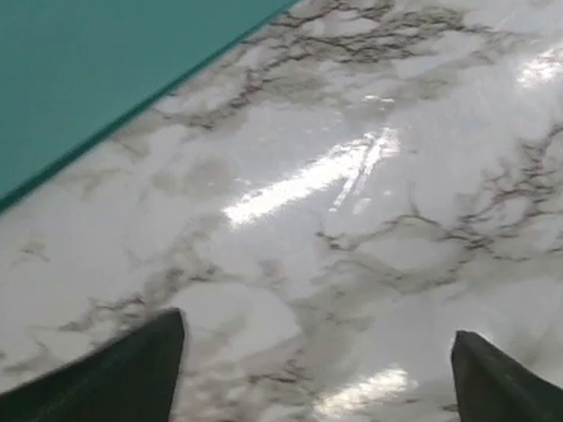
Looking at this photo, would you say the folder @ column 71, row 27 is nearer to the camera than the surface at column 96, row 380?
No.

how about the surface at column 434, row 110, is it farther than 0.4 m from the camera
No.

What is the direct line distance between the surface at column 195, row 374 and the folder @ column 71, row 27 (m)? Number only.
0.204

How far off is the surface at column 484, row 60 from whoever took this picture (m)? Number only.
0.303

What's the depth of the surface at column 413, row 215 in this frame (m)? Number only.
0.313

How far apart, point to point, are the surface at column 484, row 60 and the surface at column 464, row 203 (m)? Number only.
0.074

